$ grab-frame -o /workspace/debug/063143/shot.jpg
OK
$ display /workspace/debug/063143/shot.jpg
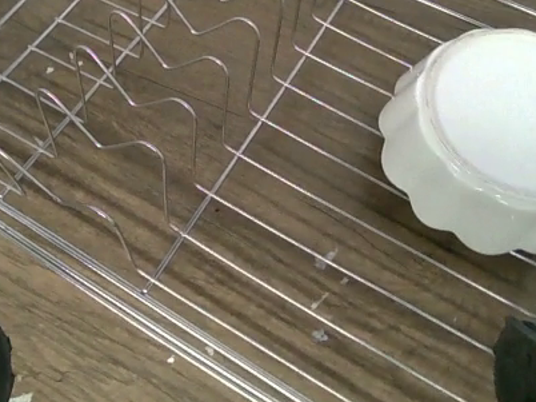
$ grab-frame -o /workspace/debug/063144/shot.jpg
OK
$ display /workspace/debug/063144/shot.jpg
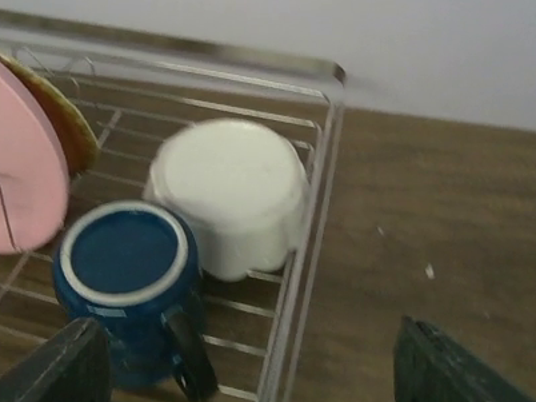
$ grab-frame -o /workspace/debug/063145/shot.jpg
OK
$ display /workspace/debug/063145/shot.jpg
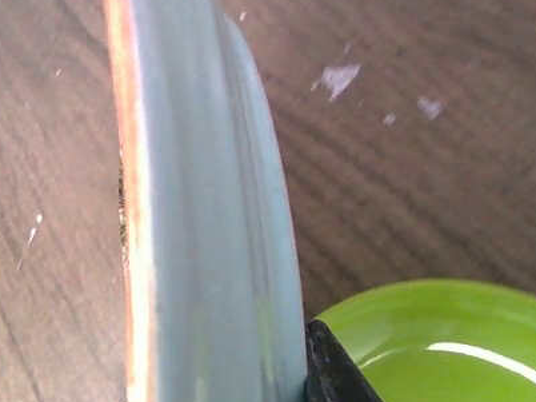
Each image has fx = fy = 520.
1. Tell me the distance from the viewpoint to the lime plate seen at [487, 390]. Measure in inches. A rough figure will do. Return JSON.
{"result_in": 7}
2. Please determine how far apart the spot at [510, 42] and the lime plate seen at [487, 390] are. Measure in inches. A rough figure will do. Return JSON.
{"result_in": 5}
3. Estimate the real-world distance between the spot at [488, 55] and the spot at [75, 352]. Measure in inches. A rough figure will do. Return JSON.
{"result_in": 9}
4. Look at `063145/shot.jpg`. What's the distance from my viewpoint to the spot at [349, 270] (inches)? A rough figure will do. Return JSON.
{"result_in": 8}
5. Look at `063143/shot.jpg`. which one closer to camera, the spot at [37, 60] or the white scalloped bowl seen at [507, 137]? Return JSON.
{"result": "white scalloped bowl seen at [507, 137]"}
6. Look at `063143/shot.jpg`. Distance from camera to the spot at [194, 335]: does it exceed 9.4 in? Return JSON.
{"result": true}
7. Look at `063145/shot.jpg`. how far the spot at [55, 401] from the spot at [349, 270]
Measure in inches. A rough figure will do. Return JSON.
{"result_in": 6}
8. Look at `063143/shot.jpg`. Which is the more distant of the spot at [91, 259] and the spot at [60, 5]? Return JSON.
{"result": "spot at [60, 5]"}
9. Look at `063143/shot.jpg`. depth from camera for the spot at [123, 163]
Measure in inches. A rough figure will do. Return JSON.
{"result_in": 14}
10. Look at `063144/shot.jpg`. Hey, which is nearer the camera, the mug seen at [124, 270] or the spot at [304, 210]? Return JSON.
{"result": "mug seen at [124, 270]"}
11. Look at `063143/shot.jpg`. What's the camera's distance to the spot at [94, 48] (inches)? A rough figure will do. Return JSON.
{"result_in": 15}
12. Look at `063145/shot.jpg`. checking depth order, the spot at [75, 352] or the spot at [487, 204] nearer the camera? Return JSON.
{"result": "spot at [487, 204]"}
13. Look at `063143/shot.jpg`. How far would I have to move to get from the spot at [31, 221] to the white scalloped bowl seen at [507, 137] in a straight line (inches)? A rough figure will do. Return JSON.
{"result_in": 11}
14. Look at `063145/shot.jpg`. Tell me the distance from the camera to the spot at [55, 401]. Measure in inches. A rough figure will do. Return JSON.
{"result_in": 10}
